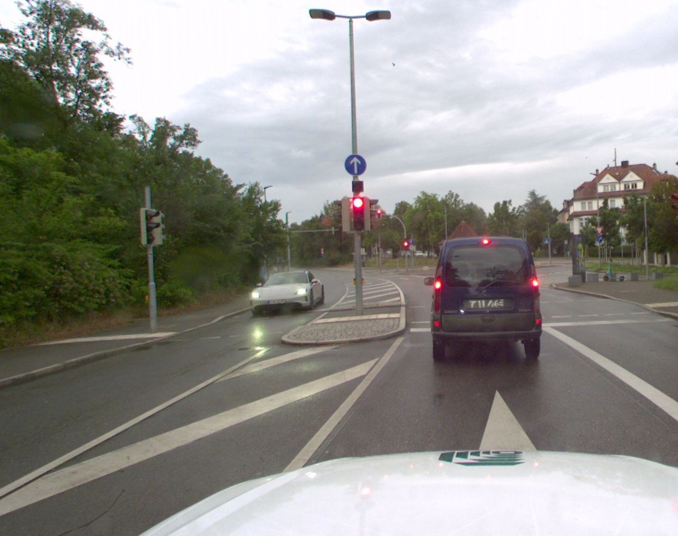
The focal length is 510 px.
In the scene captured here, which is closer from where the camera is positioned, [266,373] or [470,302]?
[470,302]

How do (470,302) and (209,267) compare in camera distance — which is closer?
(470,302)

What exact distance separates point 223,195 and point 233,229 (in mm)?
4253

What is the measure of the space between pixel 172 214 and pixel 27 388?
13895 mm

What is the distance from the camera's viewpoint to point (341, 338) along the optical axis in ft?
32.4

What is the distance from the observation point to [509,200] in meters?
74.2

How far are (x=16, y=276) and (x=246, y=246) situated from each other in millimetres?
20220

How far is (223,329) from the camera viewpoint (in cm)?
1448

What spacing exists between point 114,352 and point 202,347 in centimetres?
171

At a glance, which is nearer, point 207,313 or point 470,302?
point 470,302

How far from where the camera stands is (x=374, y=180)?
14.4 meters

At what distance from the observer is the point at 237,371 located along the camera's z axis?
8.20 m

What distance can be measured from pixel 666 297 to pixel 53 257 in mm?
17473

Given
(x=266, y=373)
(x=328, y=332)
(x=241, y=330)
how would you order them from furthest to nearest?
(x=241, y=330) → (x=328, y=332) → (x=266, y=373)

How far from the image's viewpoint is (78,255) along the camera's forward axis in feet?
52.4

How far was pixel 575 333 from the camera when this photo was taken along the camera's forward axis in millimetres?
8974

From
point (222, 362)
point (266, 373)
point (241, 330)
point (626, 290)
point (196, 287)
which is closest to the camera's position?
point (266, 373)

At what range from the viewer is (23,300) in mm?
15434

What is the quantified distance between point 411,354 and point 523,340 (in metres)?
1.87

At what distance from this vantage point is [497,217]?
74.6 metres

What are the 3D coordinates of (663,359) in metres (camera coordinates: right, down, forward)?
(4.61, 1.31, 6.43)

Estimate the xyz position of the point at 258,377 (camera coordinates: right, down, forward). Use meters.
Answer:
(-1.00, 1.49, 7.69)

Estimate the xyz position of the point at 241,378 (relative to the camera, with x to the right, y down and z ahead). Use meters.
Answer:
(-1.21, 1.50, 7.68)
